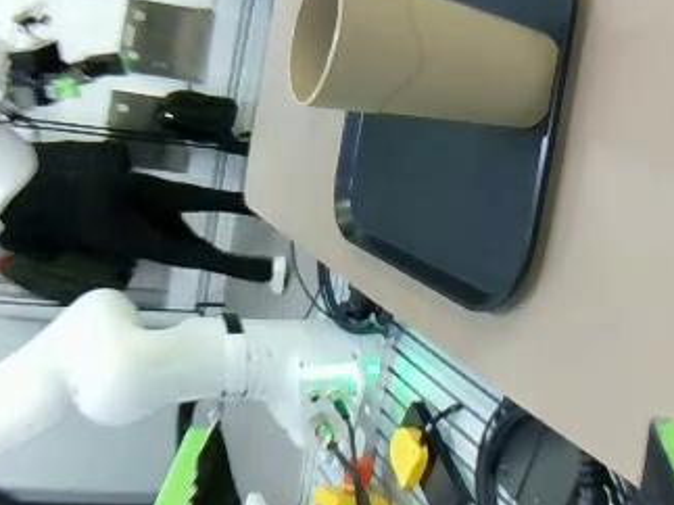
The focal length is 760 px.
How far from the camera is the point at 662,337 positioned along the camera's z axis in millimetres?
366

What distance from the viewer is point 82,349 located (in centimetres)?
89.1

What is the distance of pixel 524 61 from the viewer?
1.455ft

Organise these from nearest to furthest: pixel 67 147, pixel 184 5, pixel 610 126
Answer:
pixel 610 126
pixel 67 147
pixel 184 5

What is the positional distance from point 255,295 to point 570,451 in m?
3.582

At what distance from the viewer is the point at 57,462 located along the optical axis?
168.31 inches

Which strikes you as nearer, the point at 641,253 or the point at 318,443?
the point at 641,253

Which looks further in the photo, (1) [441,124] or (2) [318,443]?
(2) [318,443]

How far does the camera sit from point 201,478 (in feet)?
0.414

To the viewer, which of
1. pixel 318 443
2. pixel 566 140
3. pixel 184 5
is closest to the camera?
pixel 566 140

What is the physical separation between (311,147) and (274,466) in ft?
9.745

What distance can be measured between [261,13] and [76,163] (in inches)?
54.73

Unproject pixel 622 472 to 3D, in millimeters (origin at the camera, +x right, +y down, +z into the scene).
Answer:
(155, 123, 384)

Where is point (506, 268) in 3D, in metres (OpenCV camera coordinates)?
(0.114, 0.011, 0.502)

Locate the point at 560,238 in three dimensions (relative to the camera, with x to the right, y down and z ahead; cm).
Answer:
(13.7, -0.8, 45.0)

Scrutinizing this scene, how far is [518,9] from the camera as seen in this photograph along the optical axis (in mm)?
503

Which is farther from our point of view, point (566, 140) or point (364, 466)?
point (364, 466)

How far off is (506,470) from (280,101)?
578 millimetres

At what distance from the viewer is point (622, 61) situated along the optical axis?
0.406m

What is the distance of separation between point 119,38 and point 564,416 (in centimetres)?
403.8

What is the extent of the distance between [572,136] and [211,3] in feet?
13.152

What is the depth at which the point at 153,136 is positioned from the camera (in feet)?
13.304

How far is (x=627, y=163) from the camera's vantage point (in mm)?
399
